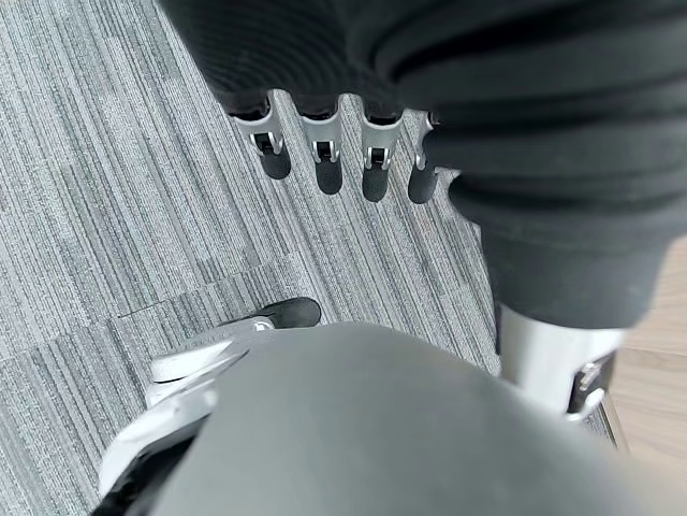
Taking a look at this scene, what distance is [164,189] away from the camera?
1.922 ft

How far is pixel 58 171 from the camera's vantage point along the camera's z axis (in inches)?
21.60

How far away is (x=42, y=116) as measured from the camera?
549 mm

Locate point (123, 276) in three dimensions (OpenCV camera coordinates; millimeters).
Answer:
(-374, 0, 560)

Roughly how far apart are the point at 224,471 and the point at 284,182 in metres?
0.606

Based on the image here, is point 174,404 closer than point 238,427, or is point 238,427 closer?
point 238,427

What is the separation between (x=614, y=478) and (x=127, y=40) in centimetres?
82.2

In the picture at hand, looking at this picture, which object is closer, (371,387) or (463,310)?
(371,387)

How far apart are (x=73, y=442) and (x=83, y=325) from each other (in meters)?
0.180

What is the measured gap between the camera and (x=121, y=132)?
57.7cm

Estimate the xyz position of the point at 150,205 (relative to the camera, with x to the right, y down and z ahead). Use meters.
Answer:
(-0.341, -0.121, 0.578)

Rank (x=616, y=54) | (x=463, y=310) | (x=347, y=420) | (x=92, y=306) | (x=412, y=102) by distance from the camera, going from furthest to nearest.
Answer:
(x=463, y=310), (x=92, y=306), (x=347, y=420), (x=412, y=102), (x=616, y=54)

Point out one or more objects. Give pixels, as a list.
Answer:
- carpet (97, 195)

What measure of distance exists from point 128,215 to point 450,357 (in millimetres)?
628

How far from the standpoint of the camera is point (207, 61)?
0.078 meters

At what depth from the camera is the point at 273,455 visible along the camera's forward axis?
0.086 m

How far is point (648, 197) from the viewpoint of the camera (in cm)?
4.5

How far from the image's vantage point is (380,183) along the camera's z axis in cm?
18.7
